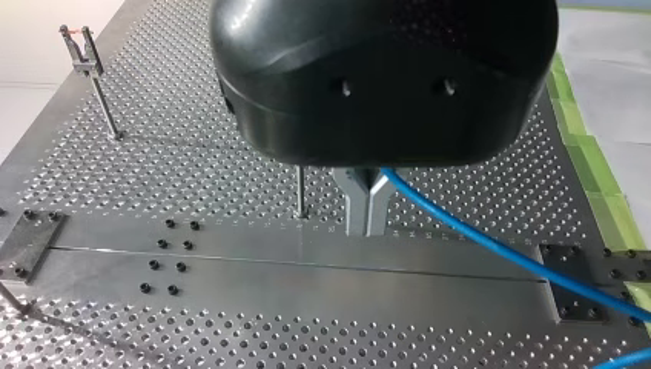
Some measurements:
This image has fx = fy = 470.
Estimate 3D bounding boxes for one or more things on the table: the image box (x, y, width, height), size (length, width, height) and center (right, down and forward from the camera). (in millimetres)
1. thin metal post: [296, 166, 11, 52], [15, 10, 69], [-28, 12, 568] mm

